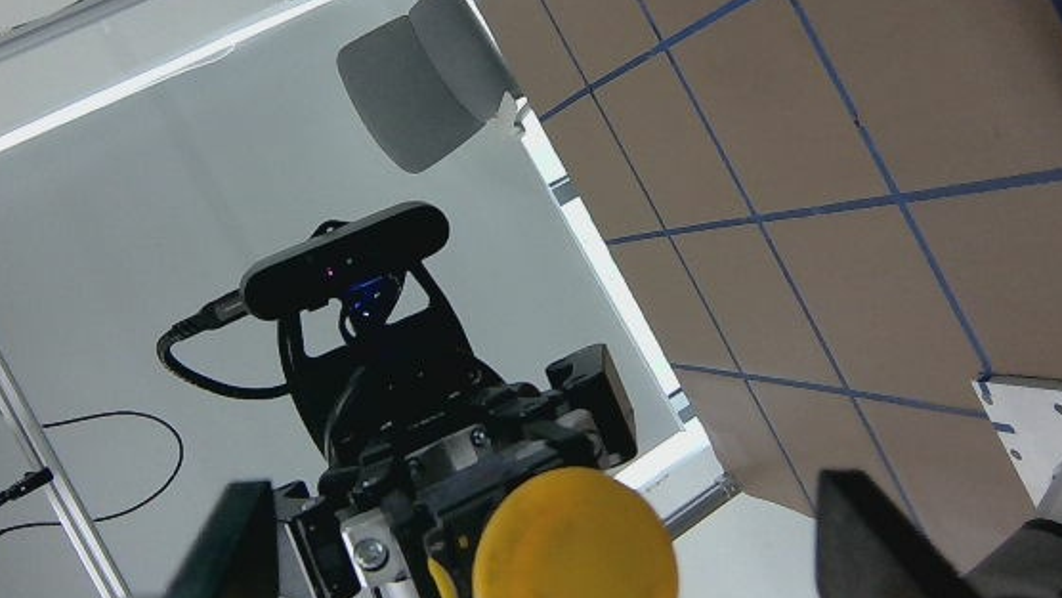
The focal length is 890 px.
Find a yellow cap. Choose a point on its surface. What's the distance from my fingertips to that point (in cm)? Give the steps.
Where the fingertips would meet: pixel (541, 495), depth: about 16.0 cm
Yellow cap: pixel (575, 556), depth: about 17.3 cm
Ahead = object depth - fingertip depth = 17.3 - 16.0 = 1.3 cm
Right of the fingertips: about 0.8 cm
Down from the fingertips: about 1.7 cm
Straight-line distance = sqrt(ahead^2 + right^2 + down^2) = sqrt(1.3^2 + 0.8^2 + 1.7^2) = 2.3 cm
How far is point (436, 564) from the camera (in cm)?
23.0
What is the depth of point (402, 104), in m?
2.400
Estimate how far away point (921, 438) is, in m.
0.998
